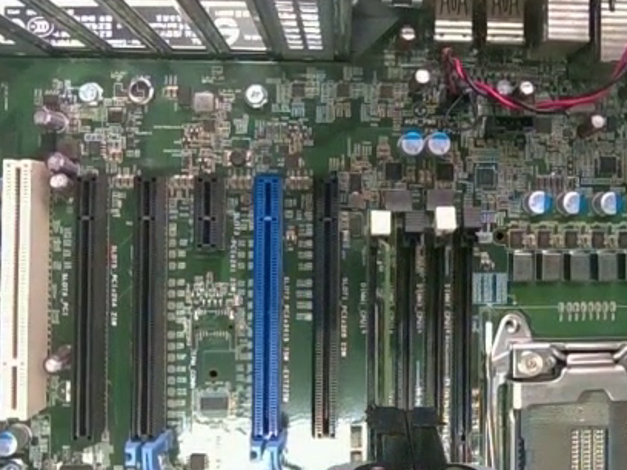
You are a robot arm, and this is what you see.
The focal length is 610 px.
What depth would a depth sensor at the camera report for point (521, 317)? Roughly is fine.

It's about 22 centimetres away.

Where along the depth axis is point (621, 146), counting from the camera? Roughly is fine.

About 21 centimetres from the camera.

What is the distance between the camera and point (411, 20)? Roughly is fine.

Close to 21 centimetres.

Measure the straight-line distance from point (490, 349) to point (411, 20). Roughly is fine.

approx 12 centimetres

